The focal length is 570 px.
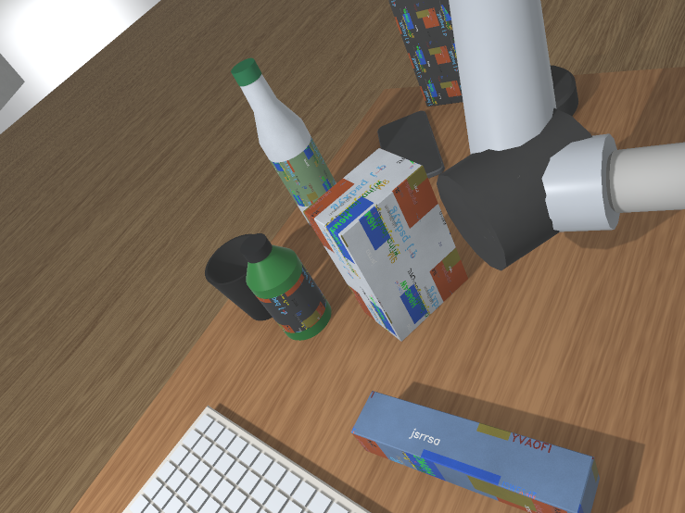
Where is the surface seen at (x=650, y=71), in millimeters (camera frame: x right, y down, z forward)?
(382, -230, 712)

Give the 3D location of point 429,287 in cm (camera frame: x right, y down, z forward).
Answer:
(8.7, 3.1, 57.3)

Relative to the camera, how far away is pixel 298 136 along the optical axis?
2.236 ft

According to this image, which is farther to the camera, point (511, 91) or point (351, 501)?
point (351, 501)

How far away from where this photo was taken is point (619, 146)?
64.5 cm

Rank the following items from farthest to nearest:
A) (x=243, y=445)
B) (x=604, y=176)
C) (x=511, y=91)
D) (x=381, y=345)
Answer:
(x=381, y=345) > (x=243, y=445) > (x=511, y=91) > (x=604, y=176)

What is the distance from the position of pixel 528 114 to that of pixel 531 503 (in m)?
0.29

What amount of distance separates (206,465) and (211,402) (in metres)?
0.09

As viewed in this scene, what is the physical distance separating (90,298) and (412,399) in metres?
1.95

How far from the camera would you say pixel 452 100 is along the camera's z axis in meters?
0.84

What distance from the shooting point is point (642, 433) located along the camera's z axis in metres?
0.43

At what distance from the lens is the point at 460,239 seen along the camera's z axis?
0.65m

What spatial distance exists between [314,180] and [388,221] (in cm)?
23.4

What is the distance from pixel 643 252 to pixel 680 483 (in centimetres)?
21.8

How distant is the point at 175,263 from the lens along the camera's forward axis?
2.11 m

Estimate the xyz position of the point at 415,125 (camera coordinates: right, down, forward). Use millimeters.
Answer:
(106, -190, 829)

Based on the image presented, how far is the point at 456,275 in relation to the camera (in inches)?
23.19

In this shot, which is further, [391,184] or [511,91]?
[391,184]

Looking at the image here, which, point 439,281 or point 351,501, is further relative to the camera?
point 439,281

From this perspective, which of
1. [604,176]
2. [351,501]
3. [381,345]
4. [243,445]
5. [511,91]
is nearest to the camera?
[604,176]

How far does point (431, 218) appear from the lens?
21.08 inches

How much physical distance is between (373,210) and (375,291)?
8.3cm

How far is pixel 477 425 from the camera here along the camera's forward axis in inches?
17.66
